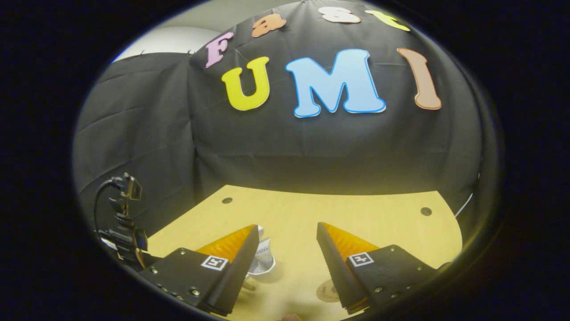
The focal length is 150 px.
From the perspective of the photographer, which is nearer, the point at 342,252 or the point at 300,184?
the point at 342,252

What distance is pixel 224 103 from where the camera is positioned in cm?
71.6

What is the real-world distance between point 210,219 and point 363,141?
2.227ft

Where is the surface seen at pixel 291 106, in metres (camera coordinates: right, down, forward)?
(0.028, -0.280, 0.564)

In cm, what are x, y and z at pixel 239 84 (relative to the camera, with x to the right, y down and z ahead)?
(-24.5, -48.9, 63.4)

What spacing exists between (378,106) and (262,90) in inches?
20.30

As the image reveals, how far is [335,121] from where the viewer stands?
504 mm

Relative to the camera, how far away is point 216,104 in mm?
743

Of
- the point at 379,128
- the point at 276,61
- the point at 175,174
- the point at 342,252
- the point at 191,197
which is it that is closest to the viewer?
the point at 342,252

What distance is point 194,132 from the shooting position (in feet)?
2.95

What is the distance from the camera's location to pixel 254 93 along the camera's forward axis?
62.3cm

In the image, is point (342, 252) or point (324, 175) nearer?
point (342, 252)

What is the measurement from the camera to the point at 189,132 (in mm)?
848

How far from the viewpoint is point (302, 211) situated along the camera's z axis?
1.614 feet

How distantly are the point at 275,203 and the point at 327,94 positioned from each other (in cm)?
53.3

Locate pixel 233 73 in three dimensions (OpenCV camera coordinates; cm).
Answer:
(-29.9, -59.3, 62.5)

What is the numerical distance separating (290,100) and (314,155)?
0.29 metres

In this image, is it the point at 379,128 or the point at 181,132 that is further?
the point at 181,132

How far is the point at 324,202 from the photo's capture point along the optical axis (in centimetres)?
53.0

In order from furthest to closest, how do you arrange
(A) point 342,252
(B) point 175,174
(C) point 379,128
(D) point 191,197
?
(D) point 191,197 > (B) point 175,174 > (C) point 379,128 > (A) point 342,252

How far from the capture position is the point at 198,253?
6.8 centimetres

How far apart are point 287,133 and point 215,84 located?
632 millimetres

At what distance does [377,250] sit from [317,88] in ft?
1.93
